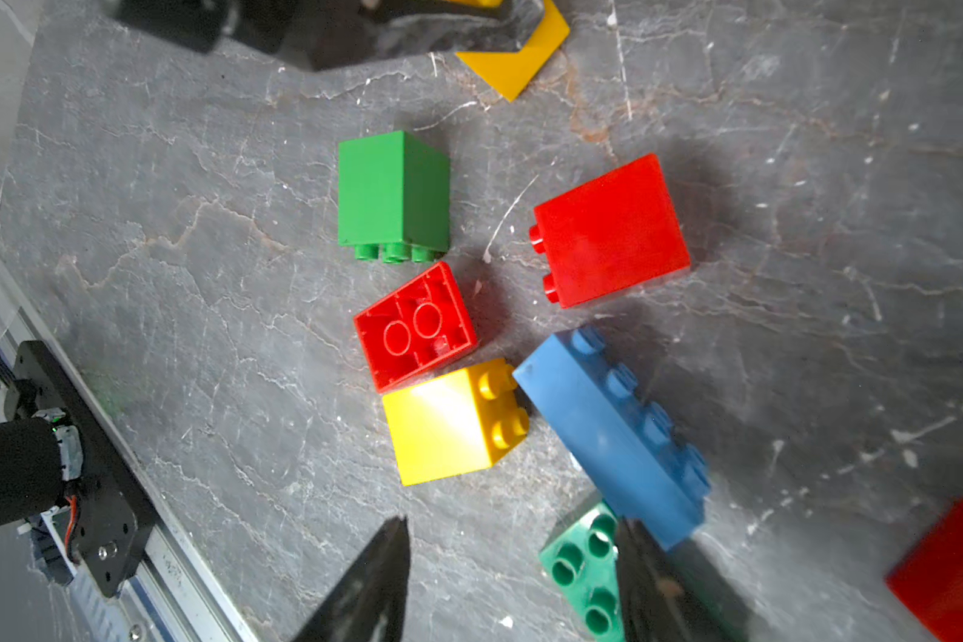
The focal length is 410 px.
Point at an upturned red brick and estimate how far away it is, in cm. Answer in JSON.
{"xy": [413, 325], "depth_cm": 16.1}
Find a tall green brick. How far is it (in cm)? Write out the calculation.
Position in the image: (392, 193)
Opposite edges: (338, 197), (449, 197)
Size in pixels = 449 − 338 = 111 px
Real size ≈ 4.3 cm
Depth = focal length × real size ÷ size in pixels = 410 × 4.3 ÷ 111 = 15.9 cm
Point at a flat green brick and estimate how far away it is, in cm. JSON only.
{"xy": [578, 561], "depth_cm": 13.3}
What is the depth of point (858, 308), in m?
0.121
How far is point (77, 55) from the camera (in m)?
0.306
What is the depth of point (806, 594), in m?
0.126
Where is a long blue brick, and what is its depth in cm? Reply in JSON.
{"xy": [613, 431], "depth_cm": 11.8}
